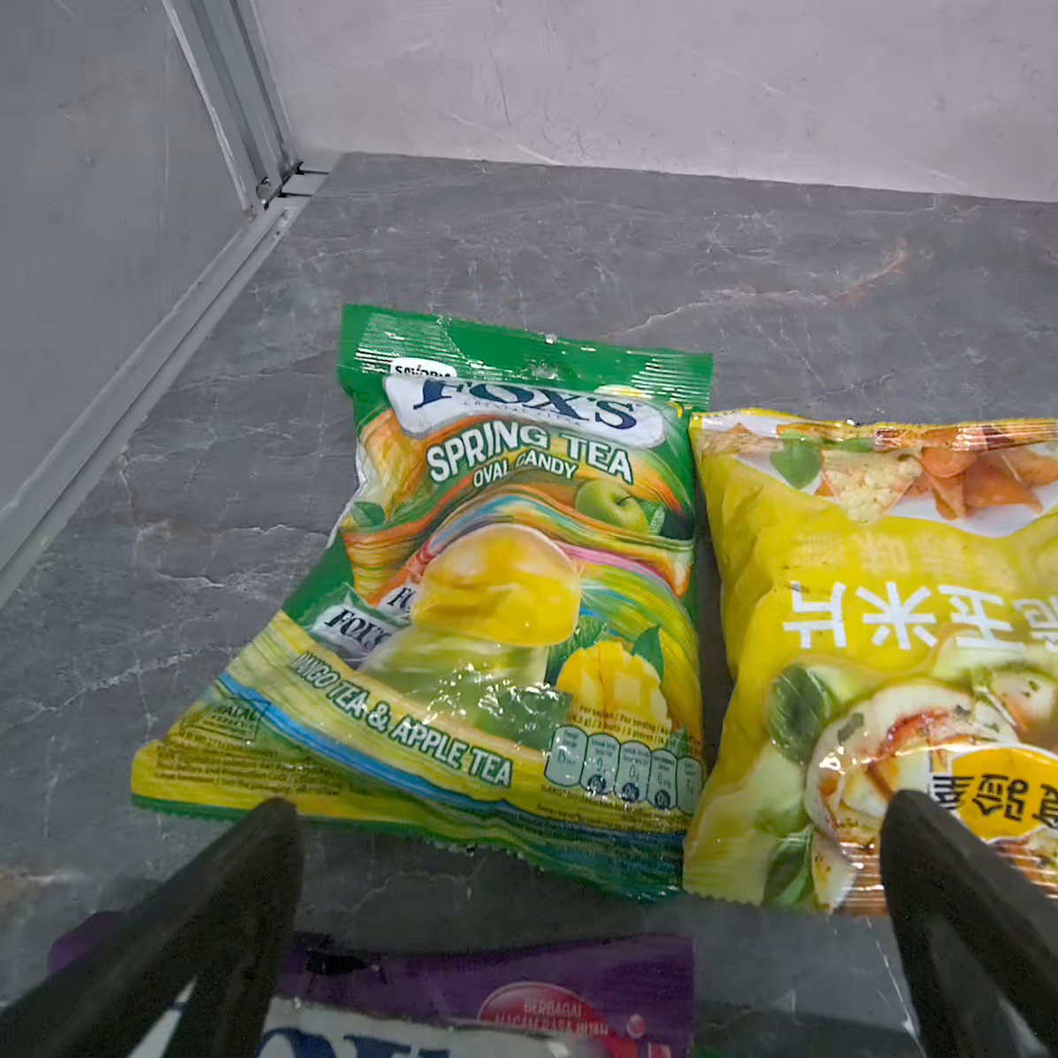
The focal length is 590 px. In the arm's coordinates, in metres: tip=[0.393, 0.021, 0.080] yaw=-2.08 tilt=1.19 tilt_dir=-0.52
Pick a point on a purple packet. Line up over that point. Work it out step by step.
Purple packet: pixel (602, 989)
Going straight down, the gripper lands at: (585, 918)
Gap right in the image ≈ 0.003 m
Gap up in the image ≈ -0.014 m
Image right, in the arm's axes = (cos(yaw), sin(yaw)) = (cos(-2.08), sin(-2.08)) = (-0.487, -0.873)
Image up, in the arm's axes = (-sin(yaw), cos(yaw)) = (0.873, -0.487)
Move = gap right × image right + gap up × image up = 0.003 × (-0.487, -0.873) + (-0.014) × (0.873, -0.487) = (-0.014, 0.004) m
New position = tip + move = (0.393, 0.021) + (-0.014, 0.004) = (0.379, 0.025) m
Length of the move = √((-0.014)² + 0.004²) = 0.015 m
Lined up before the move (within 0.02 m)? 0.015 < 0.02, so yes
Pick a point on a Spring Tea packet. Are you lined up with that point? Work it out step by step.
Spring Tea packet: pixel (461, 696)
Going straight down, the gripper lands at: (585, 918)
Gap right in the image ≈ -0.028 m
Gap up in the image ≈ 0.035 m
Image right, in the arm's axes = (cos(yaw), sin(yaw)) = (cos(-2.08), sin(-2.08)) = (-0.487, -0.873)
Image up, in the arm's axes = (-sin(yaw), cos(yaw)) = (0.873, -0.487)
Move = gap right × image right + gap up × image up = -0.028 × (-0.487, -0.873) + 0.035 × (0.873, -0.487) = (0.044, 0.007) m
New position = tip + move = (0.393, 0.021) + (0.044, 0.007) = (0.437, 0.028) m
Length of the move = √(0.044² + 0.007²) = 0.045 m
Lined up (within 0.02 m)? 0.045 ≥ 0.02, so no
